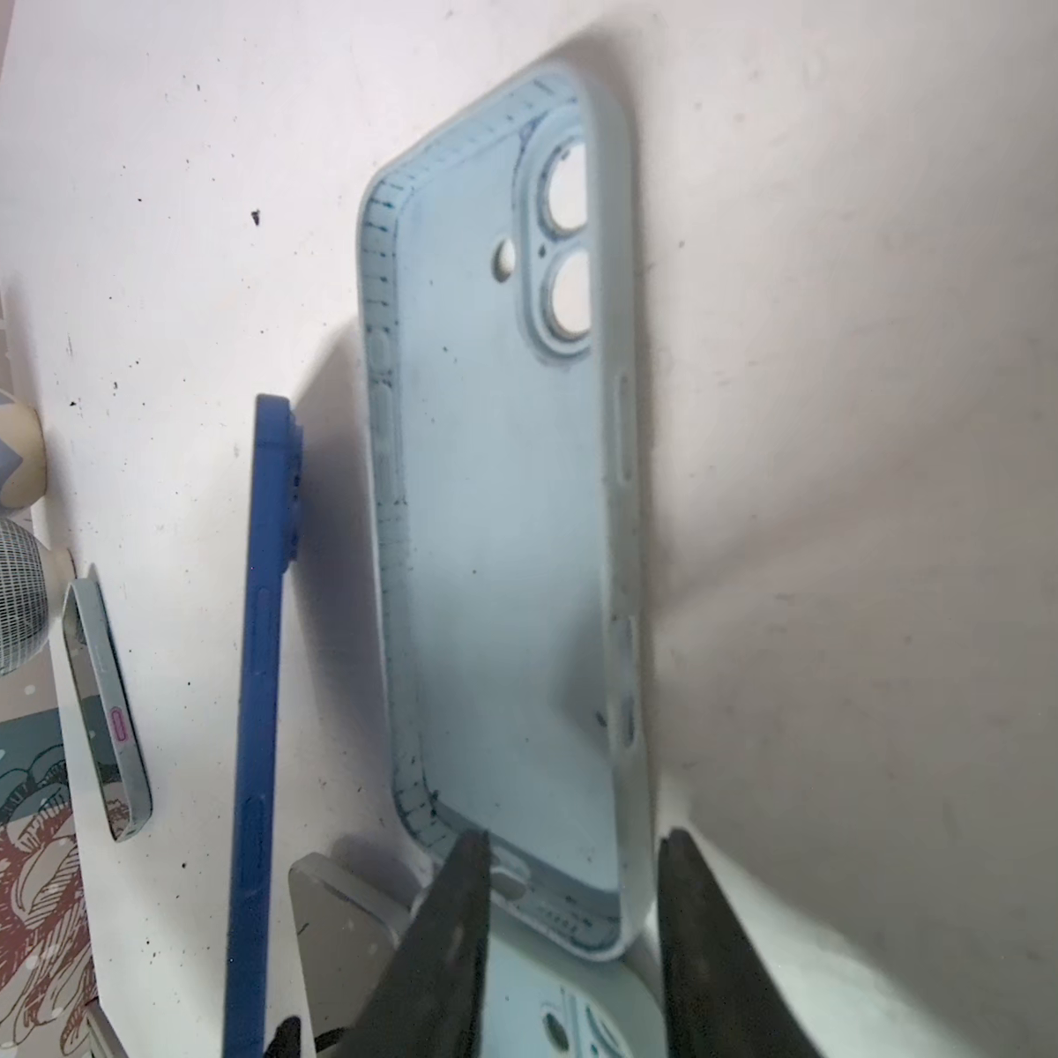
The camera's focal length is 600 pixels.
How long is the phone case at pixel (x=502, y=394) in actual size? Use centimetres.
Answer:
16.2 cm
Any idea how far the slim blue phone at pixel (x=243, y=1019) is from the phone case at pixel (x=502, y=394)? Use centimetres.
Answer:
14.8 cm
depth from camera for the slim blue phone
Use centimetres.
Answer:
13.8 cm
